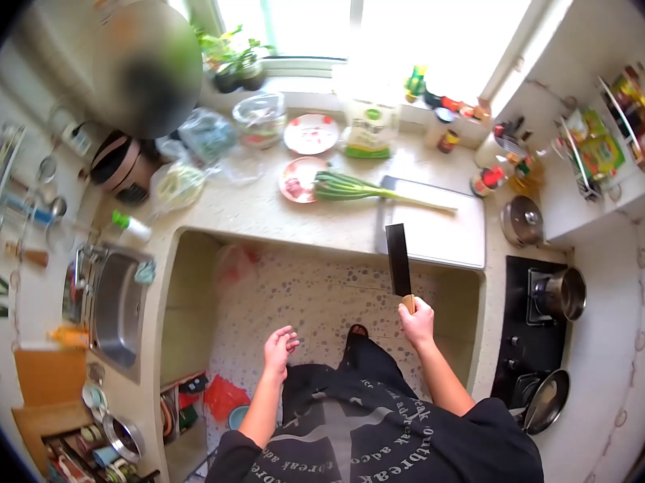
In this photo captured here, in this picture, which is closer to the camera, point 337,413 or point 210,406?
point 337,413

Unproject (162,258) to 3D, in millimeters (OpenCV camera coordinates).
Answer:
(-622, 69, 825)

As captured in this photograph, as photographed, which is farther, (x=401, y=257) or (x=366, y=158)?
(x=366, y=158)

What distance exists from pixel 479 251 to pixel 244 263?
124.3 centimetres

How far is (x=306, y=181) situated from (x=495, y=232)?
757 mm

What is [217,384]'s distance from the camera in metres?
1.321

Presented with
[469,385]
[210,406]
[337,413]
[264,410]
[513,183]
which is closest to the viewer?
[337,413]

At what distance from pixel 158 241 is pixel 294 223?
55.9 cm

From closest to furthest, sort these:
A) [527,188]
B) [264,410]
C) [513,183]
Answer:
1. [264,410]
2. [527,188]
3. [513,183]

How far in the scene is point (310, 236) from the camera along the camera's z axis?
829 millimetres

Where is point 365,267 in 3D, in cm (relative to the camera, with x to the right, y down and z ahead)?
(27.3, 16.6, 157.0)

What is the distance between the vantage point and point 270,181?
0.885 meters

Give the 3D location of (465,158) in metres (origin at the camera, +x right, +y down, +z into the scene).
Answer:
(0.598, -0.347, 0.881)

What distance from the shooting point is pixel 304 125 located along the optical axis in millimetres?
934

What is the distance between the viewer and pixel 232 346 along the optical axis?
1469 mm

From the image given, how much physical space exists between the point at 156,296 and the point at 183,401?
0.753 m

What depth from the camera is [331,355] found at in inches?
55.46

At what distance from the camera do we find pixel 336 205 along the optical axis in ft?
2.747

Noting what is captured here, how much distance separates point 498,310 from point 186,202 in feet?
4.100

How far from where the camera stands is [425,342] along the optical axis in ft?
1.577

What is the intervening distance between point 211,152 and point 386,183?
0.692 m

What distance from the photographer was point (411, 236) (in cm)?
80.7

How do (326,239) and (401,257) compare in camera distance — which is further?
(326,239)
